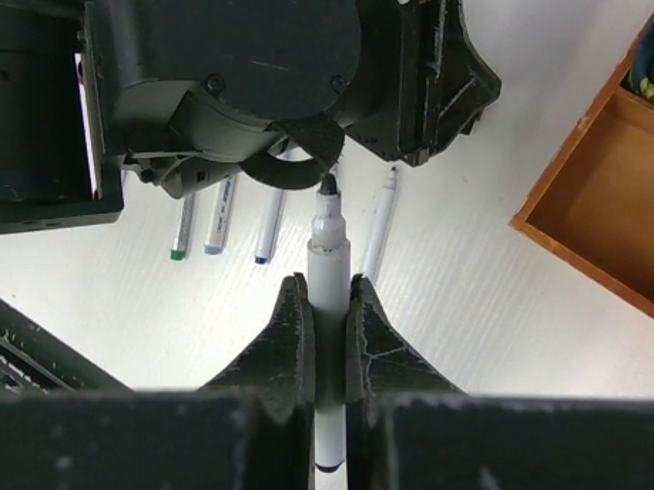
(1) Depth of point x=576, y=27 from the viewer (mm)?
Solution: 324
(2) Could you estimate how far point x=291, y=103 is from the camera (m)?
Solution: 0.149
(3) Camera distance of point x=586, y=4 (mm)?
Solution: 322
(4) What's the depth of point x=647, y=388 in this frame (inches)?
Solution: 12.6
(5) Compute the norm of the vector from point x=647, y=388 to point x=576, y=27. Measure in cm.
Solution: 21.7
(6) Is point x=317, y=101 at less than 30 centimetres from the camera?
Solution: Yes
